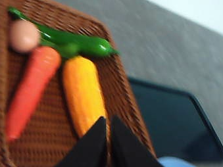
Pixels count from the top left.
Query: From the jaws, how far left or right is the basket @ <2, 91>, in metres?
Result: Left 0.107 meters.
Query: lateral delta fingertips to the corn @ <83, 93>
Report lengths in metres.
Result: Left 0.034 meters.
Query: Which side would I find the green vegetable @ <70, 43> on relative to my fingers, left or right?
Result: Left.
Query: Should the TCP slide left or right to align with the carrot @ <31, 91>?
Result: Left.
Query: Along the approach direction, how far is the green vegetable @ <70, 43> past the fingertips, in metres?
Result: 0.321 meters.
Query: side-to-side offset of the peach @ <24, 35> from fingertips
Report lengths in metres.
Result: Left 0.114 meters.
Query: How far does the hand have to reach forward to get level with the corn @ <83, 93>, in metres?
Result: 0.233 meters.
